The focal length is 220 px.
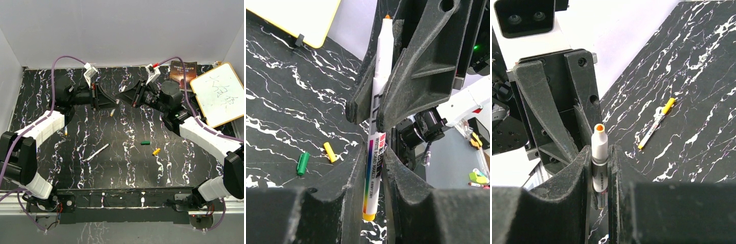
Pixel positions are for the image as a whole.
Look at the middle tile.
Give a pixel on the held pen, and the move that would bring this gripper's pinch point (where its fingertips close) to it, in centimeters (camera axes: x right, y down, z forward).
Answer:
[380, 76], offset (0.3, -4.4, -3.3)

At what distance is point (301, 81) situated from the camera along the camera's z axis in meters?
0.505

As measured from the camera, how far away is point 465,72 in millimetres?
165

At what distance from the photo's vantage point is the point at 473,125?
256.5 centimetres

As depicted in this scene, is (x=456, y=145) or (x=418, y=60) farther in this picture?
(x=456, y=145)

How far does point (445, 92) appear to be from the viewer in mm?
160

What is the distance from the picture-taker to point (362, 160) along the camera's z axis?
0.117 metres

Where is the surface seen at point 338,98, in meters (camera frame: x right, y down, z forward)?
(-0.074, -0.059, 0.556)

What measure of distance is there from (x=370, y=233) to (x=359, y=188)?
1.178 ft

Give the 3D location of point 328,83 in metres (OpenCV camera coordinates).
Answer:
(-0.100, -0.098, 0.561)

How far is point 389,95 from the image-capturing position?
111 mm

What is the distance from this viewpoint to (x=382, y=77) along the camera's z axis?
0.116 m

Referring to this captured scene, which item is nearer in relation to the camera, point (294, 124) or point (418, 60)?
point (418, 60)

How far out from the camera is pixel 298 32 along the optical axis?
53.6 centimetres

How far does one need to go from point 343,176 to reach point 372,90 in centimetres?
5.1

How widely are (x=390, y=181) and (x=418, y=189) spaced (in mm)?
14

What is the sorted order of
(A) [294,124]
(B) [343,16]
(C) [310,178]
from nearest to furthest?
(C) [310,178], (A) [294,124], (B) [343,16]

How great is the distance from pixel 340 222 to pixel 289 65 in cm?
50.7
